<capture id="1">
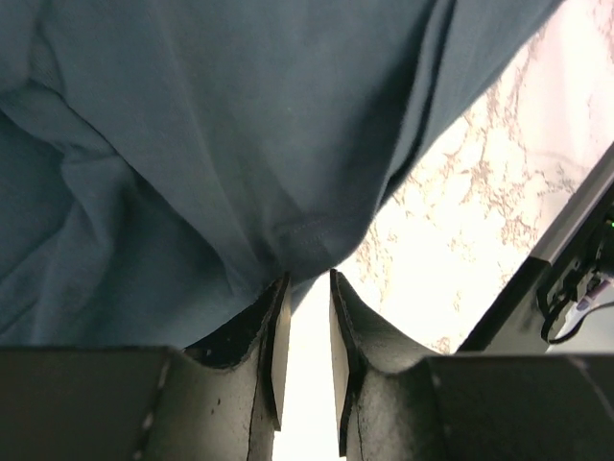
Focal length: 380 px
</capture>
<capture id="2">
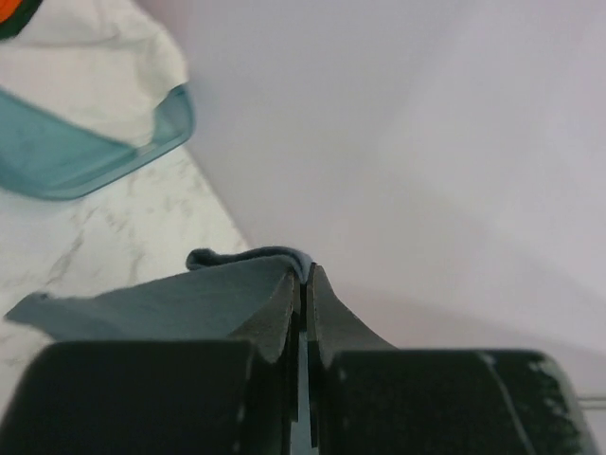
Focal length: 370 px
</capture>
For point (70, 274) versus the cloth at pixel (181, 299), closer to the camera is the cloth at pixel (181, 299).
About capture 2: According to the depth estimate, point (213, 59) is 63.5 cm from the camera.
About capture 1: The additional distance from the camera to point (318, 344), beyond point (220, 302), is 5.3 cm.
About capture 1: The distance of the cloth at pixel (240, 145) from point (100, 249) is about 5.6 cm.
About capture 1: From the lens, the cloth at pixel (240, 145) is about 13.2 cm away.
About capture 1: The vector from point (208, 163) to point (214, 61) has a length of 3.3 cm.
